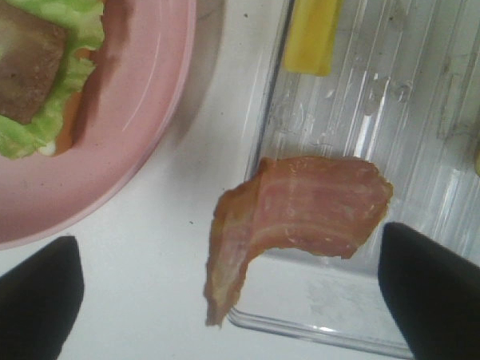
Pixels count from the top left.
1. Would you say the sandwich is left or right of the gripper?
Left
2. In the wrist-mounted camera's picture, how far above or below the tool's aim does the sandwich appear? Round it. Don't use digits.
Six centimetres up
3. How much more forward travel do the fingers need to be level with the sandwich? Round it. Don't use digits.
Six centimetres
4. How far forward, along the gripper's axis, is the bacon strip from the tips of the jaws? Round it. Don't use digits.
Six centimetres
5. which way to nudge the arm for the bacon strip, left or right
Right
